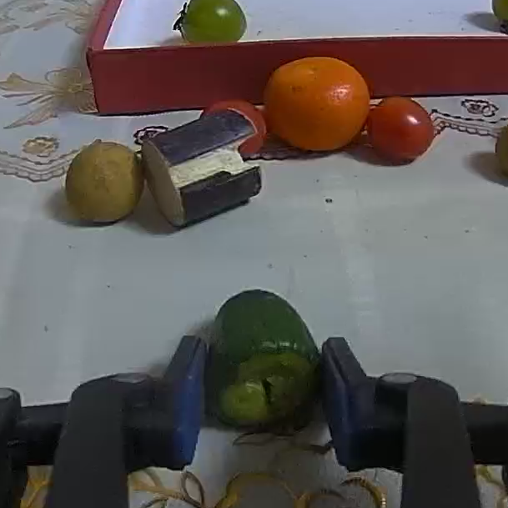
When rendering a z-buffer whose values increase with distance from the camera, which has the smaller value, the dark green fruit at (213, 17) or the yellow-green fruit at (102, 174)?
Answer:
the yellow-green fruit
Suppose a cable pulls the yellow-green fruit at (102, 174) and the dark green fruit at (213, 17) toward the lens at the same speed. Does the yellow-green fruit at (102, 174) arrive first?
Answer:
yes
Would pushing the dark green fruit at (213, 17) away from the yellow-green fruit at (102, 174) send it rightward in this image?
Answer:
yes
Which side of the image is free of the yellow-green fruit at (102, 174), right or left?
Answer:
right
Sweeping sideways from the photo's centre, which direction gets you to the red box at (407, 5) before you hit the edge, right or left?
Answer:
right
